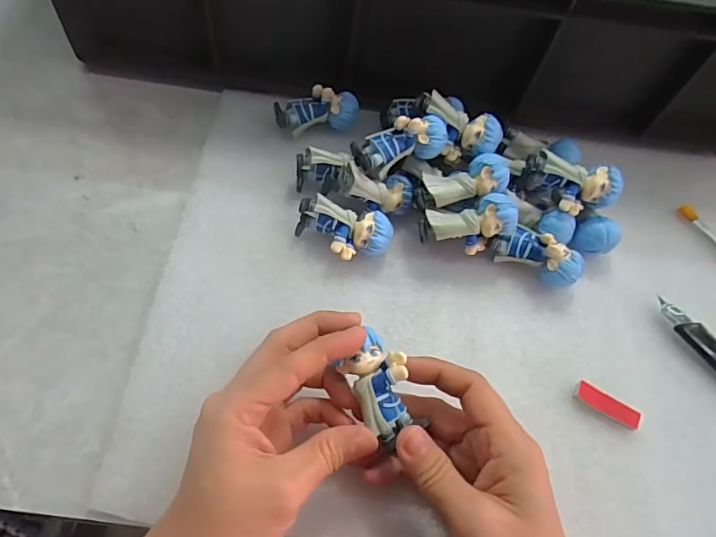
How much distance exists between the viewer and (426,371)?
25.6 cm

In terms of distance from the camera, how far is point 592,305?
0.345 m

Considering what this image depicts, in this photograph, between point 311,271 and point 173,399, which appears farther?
point 311,271

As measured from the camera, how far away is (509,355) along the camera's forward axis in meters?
0.320

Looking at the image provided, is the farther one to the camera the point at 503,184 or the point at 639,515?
the point at 503,184

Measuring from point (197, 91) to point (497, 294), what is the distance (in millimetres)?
279

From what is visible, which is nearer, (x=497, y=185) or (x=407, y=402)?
(x=407, y=402)

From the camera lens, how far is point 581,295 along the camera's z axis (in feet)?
1.145

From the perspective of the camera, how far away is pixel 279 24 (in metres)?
0.362

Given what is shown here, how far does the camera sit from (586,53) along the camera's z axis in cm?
40.8

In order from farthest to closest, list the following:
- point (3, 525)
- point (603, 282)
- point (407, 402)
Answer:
point (3, 525), point (603, 282), point (407, 402)

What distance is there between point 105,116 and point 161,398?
0.237m

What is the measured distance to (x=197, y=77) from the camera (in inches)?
15.28

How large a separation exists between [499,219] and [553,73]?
0.623 ft

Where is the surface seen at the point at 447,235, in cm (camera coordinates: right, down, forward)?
(5.7, -2.2, 32.4)

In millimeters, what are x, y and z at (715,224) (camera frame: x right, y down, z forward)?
(260, -32, 381)

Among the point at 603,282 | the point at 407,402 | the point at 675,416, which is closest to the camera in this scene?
the point at 407,402

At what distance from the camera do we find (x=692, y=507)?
0.288 m

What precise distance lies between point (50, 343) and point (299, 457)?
0.577 feet

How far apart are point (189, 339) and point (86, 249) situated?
101mm

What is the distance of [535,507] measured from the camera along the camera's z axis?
22.2 centimetres

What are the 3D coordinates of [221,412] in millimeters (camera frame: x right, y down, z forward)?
(-62, 65, 219)

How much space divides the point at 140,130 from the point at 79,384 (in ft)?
0.654
